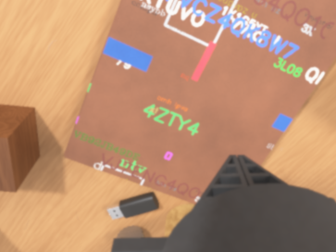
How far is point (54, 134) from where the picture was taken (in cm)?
27.3

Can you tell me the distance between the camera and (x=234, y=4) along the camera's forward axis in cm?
20.8

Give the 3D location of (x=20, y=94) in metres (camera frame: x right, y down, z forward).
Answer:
(-0.107, -0.023, 0.258)

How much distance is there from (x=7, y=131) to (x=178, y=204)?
15.0 cm

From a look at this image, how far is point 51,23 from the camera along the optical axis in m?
0.23

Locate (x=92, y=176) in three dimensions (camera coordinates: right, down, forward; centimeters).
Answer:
(-6.3, 4.2, 29.2)

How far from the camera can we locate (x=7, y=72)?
0.25 metres

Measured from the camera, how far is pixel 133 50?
0.23 metres

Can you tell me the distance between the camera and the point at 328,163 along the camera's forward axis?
10.82 inches

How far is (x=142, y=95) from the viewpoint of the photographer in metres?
0.24

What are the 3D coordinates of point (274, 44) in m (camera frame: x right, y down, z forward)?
(0.070, -0.054, 0.219)

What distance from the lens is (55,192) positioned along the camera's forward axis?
11.89 inches

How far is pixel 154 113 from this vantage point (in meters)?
0.25
